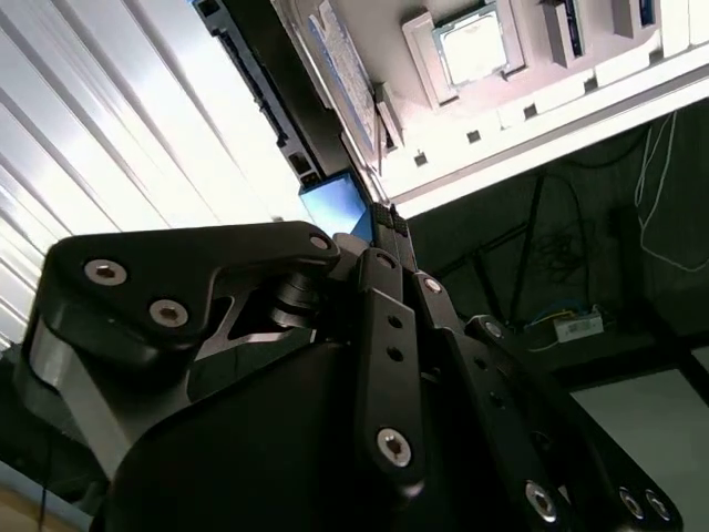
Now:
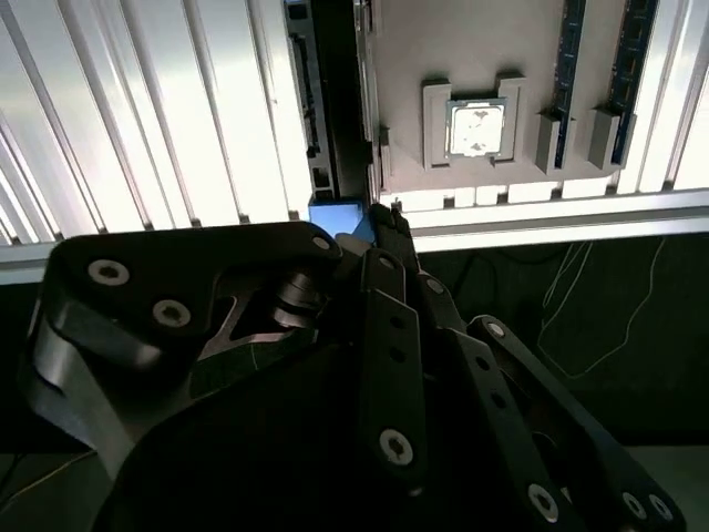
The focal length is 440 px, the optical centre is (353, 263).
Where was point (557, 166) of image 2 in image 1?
[578, 54]
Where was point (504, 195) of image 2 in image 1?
[531, 107]
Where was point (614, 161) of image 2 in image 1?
[645, 22]
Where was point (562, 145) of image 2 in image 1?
[575, 28]
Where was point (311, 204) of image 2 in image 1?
[302, 192]
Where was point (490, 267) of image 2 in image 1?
[563, 183]
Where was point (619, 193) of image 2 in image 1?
[668, 56]
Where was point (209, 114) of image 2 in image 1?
[212, 134]
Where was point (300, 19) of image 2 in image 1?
[214, 12]
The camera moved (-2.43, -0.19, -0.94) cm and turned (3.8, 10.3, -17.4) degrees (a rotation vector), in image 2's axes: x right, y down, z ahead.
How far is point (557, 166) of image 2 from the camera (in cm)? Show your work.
Match in image 1: (578, 54)
Lens distortion: small
Without the rotation = (578, 54) rotated by (-3.8, -10.3, 17.4) degrees = (524, 160)
Disparity in x = 524 - 557 = -33 px
Pixels from centre = 524 - 353 = 171 px
Depth = (focal length * move right - pixels from centre * move ahead) / disparity = (440 * (-2.43) - 171 * (-0.94)) / (-33) = (-1069.2 - (-160.74)) / (-33) = -908.46 / (-33) = 27.5 cm
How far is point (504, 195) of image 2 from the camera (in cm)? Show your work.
Match in image 1: (531, 107)
Lens distortion: small
Without the rotation = (531, 107) rotated by (-3.8, -10.3, 17.4) degrees = (474, 191)
Disparity in x = 474 - 504 = -30 px
Pixels from centre = 474 - 353 = 121 px
Depth = (focal length * move right - pixels from centre * move ahead) / disparity = (440 * (-2.43) - 121 * (-0.94)) / (-30) = (-1069.2 - (-113.74)) / (-30) = -955.46 / (-30) = 31.8 cm
